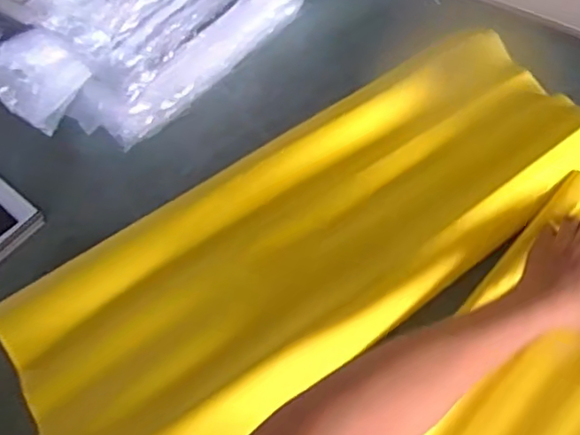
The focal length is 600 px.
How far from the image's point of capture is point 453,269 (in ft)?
1.78

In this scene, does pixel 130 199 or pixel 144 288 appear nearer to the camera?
pixel 144 288

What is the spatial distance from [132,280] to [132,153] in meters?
0.19

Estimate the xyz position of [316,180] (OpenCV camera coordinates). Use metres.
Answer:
(0.029, -0.038, 0.617)

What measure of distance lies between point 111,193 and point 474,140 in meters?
0.42

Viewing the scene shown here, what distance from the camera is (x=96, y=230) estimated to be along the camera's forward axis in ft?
2.41

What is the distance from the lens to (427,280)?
534mm

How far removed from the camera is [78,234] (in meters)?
0.73

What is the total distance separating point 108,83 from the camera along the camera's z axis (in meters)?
0.70

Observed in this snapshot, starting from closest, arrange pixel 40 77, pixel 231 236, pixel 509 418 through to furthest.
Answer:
pixel 509 418 < pixel 231 236 < pixel 40 77

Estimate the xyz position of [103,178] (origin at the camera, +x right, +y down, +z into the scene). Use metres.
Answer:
(-0.209, -0.045, 0.742)

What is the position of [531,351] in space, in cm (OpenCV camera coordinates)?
(21.0, 11.7, 49.4)

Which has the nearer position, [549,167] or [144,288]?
[549,167]

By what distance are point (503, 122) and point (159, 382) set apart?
410mm

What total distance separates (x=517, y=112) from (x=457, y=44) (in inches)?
5.11

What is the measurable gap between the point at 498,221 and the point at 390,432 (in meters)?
0.25

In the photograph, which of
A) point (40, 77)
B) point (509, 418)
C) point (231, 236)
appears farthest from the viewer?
point (40, 77)

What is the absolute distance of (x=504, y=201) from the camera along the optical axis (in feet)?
1.78

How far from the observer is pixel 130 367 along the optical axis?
1.822 ft

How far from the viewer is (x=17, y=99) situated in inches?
28.89

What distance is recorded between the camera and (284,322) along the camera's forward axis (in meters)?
0.54

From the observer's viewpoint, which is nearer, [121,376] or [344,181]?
[121,376]
